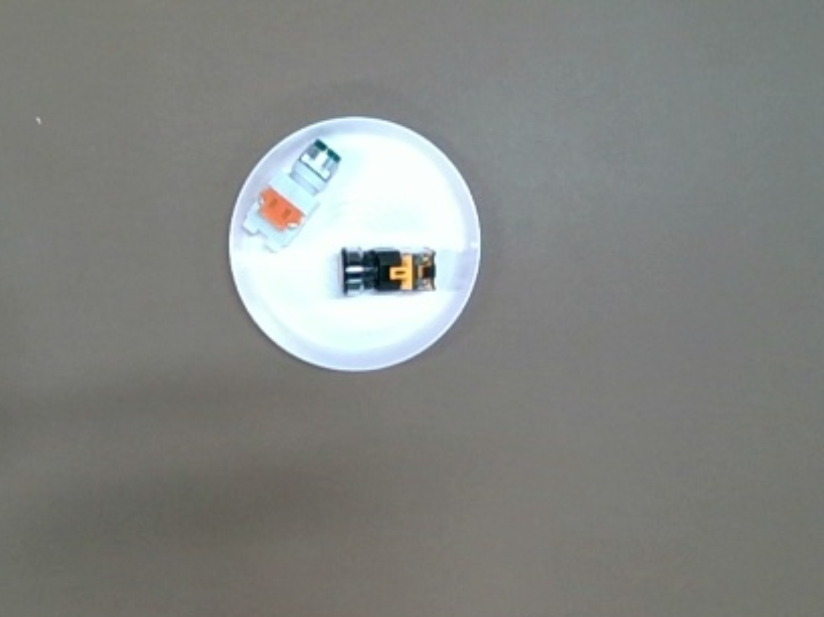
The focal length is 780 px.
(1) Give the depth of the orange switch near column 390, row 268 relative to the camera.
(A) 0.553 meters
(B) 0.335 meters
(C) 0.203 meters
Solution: (A) 0.553 meters
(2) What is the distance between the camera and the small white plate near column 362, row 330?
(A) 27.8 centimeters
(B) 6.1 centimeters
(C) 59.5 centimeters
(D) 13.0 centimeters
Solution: (C) 59.5 centimeters
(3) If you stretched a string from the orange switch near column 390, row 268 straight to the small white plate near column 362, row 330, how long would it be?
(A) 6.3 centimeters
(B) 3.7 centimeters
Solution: (A) 6.3 centimeters
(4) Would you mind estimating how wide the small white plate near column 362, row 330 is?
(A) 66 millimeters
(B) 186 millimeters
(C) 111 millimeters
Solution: (B) 186 millimeters
